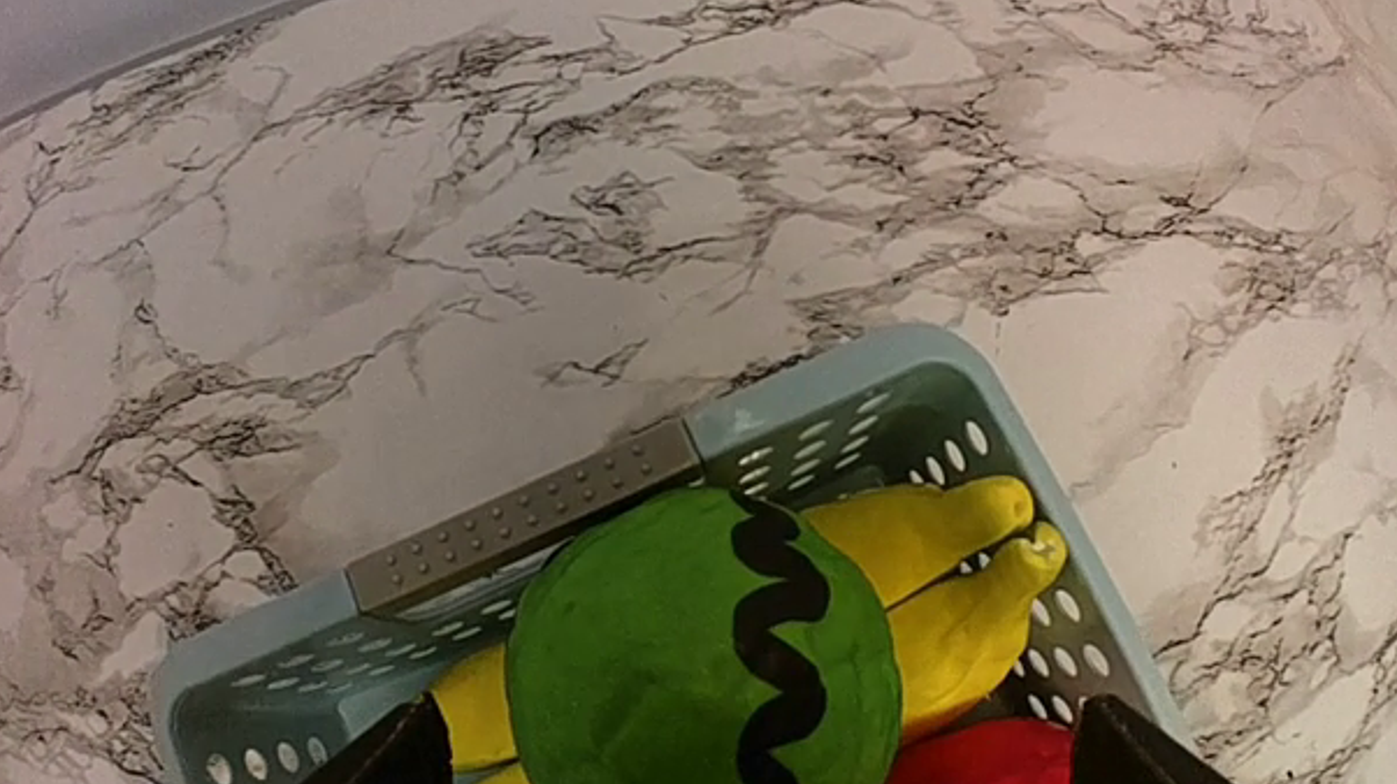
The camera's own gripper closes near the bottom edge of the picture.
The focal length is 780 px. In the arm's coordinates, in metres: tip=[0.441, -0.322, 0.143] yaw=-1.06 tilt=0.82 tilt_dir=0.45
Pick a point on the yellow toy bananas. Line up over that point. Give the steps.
Yellow toy bananas: pixel (945, 576)
Where the gripper would land: (751, 738)
Gap right in the image ≈ 0.050 m
Gap up in the image ≈ 0.030 m
Image right, in the arm's axes = (cos(yaw), sin(yaw)) = (cos(-1.06), sin(-1.06)) = (0.489, -0.872)
Image up, in the arm's axes = (-sin(yaw), cos(yaw)) = (0.872, 0.489)
Move = gap right × image right + gap up × image up = 0.050 × (0.489, -0.872) + 0.030 × (0.872, 0.489) = (0.051, -0.029) m
Goal = tip + move = (0.441, -0.322) + (0.051, -0.029) = (0.492, -0.351) m
Distance to move = √(0.051² + (-0.029)²) = 0.059 m
Lined up before moving (within 0.02 m)? 0.059 ≥ 0.02, so no
